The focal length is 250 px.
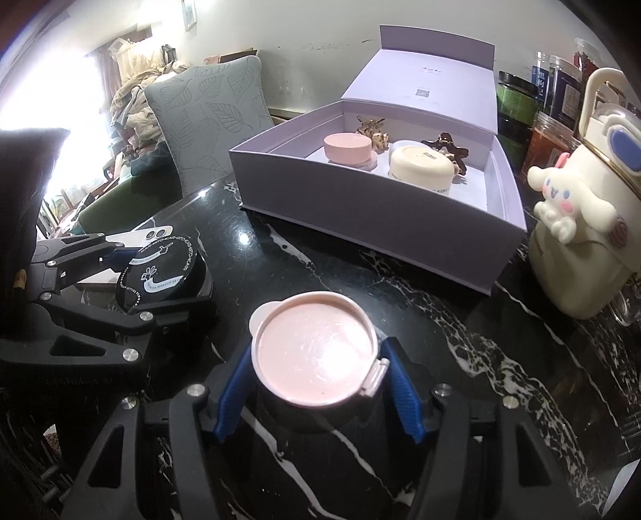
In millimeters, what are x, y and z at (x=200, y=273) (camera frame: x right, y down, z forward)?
(-70, -2, 135)

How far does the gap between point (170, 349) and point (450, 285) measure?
0.626 feet

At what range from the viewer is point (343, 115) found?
12.01 inches

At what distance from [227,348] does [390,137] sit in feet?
1.081

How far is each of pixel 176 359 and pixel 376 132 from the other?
12.27 inches

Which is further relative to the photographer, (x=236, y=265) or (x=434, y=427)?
(x=236, y=265)

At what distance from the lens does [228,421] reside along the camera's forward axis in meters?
0.071

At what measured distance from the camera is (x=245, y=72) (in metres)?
0.633

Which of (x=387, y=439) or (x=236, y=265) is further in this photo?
(x=236, y=265)

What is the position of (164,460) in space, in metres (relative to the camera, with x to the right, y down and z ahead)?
(-0.084, 0.101, 0.087)

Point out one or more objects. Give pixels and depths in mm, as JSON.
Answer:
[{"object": "black case", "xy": [160, 275], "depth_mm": 126}, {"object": "round pink compact", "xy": [315, 352], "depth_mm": 108}]

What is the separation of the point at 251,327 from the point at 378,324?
0.233 ft

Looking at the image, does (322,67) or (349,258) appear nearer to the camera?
(349,258)

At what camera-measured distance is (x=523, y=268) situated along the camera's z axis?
6.12 inches

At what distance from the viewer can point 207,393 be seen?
7.2cm

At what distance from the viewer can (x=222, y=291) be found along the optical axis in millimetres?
160

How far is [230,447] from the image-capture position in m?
0.097

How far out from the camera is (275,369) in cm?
10.2
